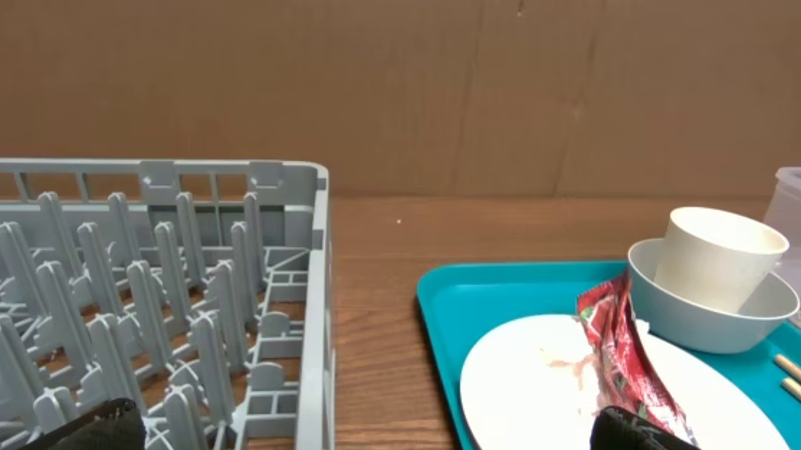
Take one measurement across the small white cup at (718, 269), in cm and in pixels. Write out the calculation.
Actual span: about 7.6 cm
Edges: (708, 307), (733, 214)
Span in pixels = sqrt((733 - 708)^2 + (307 - 214)^2) = 96 px
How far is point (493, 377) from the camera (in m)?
0.309
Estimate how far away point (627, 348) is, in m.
0.301
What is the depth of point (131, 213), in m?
0.430
